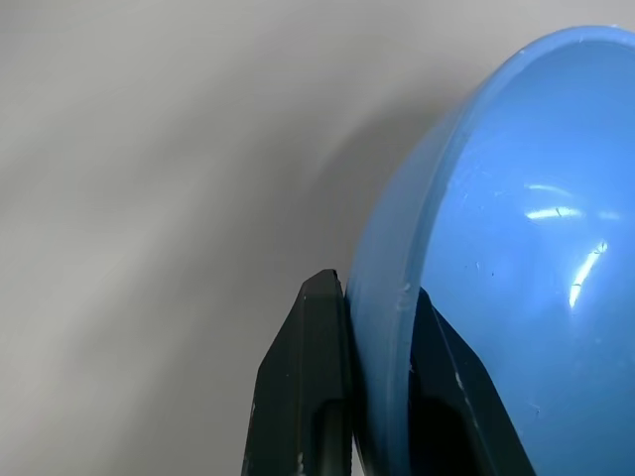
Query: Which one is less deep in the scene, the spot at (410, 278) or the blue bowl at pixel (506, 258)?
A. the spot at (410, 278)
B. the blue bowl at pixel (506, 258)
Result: A
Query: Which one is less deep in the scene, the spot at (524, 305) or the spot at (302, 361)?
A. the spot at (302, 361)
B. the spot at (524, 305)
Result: A
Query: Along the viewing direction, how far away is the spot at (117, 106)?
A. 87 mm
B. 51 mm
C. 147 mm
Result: C
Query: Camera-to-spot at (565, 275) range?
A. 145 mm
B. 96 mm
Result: A
